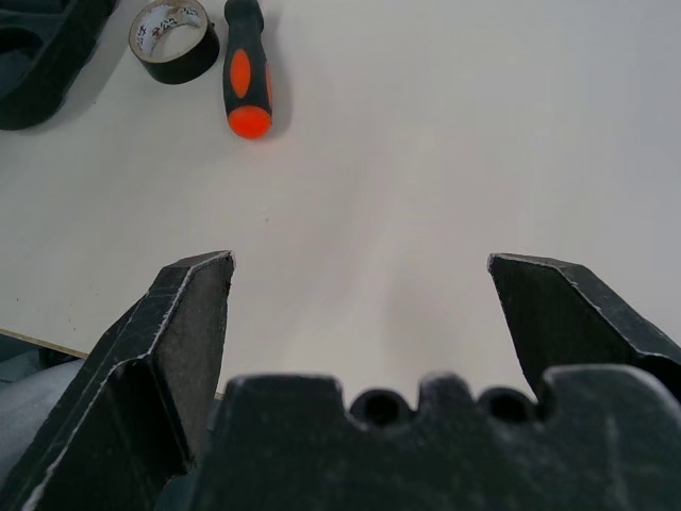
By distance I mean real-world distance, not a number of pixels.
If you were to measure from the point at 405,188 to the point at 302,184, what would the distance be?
0.174ft

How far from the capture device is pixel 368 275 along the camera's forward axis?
0.642 ft

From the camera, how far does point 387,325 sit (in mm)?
184

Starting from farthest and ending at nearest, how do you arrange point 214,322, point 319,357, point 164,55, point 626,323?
1. point 164,55
2. point 319,357
3. point 214,322
4. point 626,323

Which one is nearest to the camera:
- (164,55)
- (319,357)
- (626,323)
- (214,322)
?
(626,323)

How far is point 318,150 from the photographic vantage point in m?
0.224

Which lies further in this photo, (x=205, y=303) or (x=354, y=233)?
(x=354, y=233)

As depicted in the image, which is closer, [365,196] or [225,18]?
[365,196]

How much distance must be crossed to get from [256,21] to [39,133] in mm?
151

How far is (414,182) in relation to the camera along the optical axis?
21.0cm

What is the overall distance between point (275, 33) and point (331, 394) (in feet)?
0.830

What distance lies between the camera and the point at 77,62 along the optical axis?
0.881 feet

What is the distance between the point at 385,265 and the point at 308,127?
90 mm

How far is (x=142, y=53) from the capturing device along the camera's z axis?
0.833 feet

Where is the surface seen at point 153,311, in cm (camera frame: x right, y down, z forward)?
(-2.9, 0.9, 6.5)

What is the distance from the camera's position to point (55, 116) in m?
0.260

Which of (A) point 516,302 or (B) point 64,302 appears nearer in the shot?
(A) point 516,302

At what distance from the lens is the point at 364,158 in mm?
219

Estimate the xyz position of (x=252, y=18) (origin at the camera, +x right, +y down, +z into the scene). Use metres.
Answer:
(-0.052, -0.142, 0.253)

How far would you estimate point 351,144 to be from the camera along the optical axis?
22.3 cm

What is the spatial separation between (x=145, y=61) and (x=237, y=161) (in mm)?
91

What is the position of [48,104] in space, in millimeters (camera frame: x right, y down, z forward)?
(-181, -93, 259)
